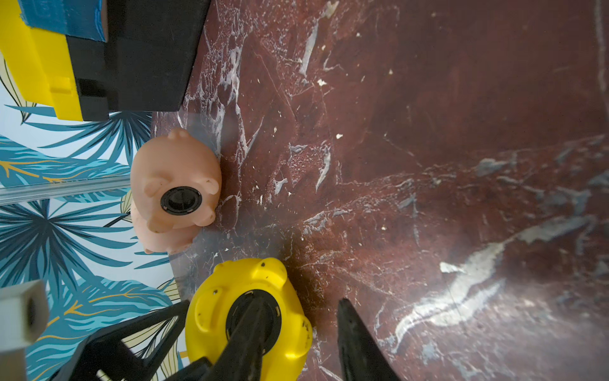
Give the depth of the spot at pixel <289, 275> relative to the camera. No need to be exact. Approximately 230 millimeters
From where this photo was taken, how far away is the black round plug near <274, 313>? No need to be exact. Approximately 172 millimeters
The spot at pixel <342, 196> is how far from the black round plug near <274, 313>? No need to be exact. Approximately 103 millimeters
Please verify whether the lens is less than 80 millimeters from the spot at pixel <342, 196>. No
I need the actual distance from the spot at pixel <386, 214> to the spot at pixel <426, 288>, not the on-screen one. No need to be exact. Approximately 46 millimeters
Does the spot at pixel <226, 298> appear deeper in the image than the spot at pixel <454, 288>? Yes
